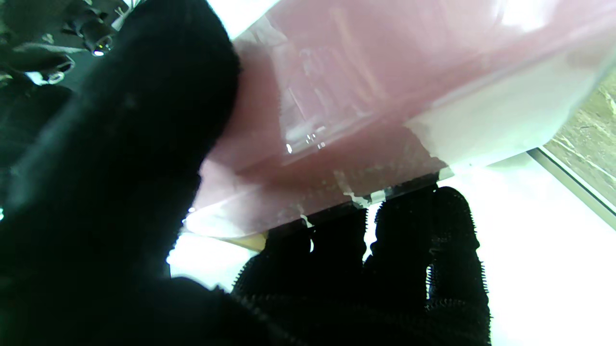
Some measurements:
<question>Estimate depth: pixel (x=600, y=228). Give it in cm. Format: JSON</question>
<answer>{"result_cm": 41}</answer>
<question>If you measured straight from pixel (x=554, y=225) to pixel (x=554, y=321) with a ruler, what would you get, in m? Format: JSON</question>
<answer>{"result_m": 0.15}</answer>
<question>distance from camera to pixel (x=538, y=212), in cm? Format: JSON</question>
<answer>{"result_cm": 46}</answer>
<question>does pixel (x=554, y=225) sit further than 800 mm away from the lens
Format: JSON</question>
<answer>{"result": false}</answer>
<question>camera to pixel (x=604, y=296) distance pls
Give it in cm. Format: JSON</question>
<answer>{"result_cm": 39}</answer>
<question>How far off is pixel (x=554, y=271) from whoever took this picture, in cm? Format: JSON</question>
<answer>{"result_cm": 43}</answer>
